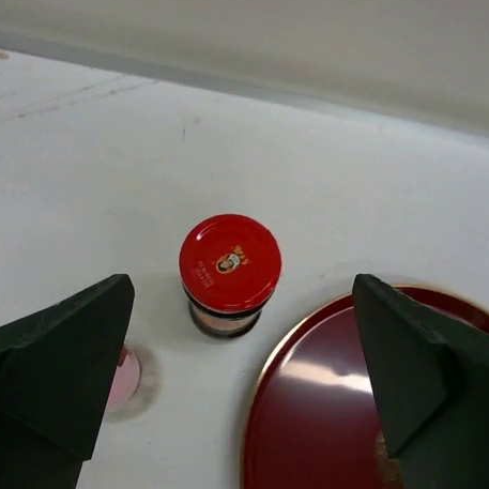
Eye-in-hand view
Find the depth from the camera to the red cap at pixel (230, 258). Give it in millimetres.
Approx. 271 millimetres
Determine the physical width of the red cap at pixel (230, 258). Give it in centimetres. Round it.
Approx. 6 centimetres
